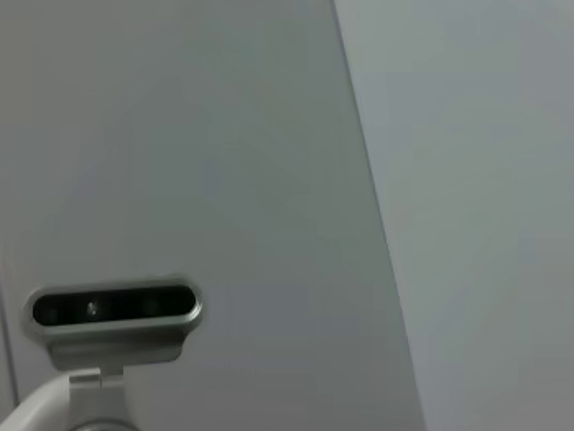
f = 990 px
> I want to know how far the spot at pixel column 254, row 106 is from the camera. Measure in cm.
About 103.8 centimeters.
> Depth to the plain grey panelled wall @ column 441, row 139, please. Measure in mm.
Depth: 985 millimeters.
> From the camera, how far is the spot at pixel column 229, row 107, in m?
Somewhere near 1.024 meters.
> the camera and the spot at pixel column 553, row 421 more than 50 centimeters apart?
Yes.
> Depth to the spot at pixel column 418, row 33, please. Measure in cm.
Depth: 100.7 centimeters.
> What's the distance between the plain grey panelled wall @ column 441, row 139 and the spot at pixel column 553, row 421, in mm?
~292 millimeters
